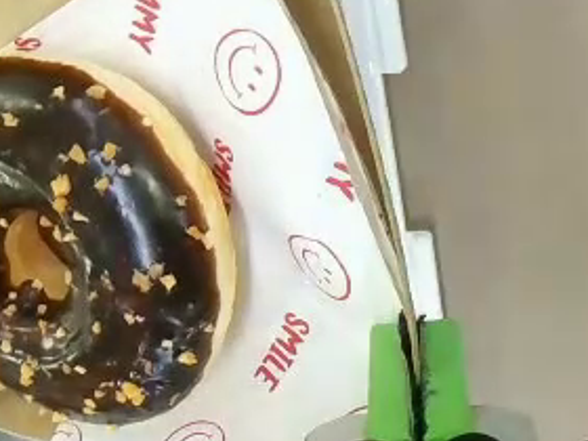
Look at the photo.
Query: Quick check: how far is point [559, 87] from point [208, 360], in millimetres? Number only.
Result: 319
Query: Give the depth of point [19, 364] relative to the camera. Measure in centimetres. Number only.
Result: 17.2
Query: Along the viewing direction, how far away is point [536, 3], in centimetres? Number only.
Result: 39.4
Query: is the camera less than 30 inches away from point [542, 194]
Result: yes
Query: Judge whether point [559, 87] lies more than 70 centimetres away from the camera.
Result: no
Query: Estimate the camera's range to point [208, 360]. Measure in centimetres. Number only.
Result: 16.2
